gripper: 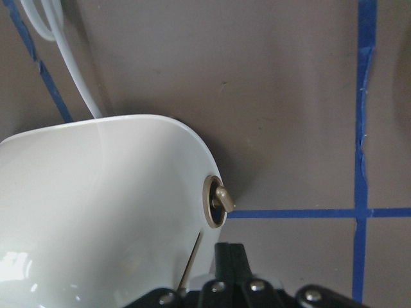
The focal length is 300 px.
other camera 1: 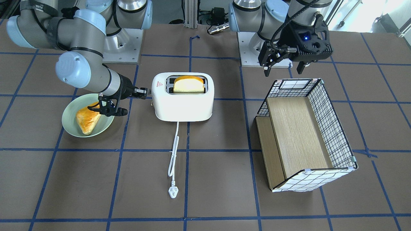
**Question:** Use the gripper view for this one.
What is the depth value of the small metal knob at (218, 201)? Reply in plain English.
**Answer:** From where the picture was taken, the small metal knob at (218, 201) is about 21.2cm away.

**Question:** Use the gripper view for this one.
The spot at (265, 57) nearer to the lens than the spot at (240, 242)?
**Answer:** Yep.

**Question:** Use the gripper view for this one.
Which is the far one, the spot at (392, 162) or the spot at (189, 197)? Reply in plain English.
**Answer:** Of the spot at (392, 162) and the spot at (189, 197), the more distant from the viewpoint is the spot at (392, 162).

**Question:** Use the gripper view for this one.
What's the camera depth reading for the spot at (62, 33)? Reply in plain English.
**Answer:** From where the picture was taken, the spot at (62, 33) is about 21.9cm away.

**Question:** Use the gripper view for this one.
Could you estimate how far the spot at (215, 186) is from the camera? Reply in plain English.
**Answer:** The photo places the spot at (215, 186) at a depth of 21.7cm.

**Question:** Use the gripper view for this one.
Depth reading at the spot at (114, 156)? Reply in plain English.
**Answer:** The spot at (114, 156) has a depth from the camera of 18.2cm.

